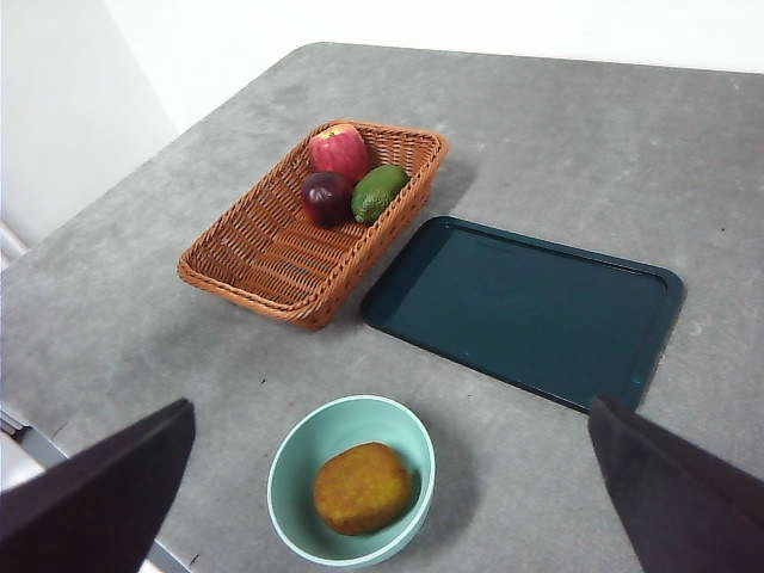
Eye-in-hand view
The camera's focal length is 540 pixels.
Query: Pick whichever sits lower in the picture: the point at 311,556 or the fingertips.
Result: The point at 311,556.
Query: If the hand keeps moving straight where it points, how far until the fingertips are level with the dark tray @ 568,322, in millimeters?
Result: 330 mm.
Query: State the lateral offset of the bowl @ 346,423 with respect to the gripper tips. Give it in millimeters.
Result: Left 36 mm.
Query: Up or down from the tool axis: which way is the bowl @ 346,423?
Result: Down.
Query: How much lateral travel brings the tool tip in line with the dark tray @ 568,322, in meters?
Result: Right 0.157 m.
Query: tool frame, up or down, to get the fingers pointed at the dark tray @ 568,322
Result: Down.
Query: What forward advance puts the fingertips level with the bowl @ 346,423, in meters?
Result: 0.257 m.
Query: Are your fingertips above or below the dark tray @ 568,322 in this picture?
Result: Below.
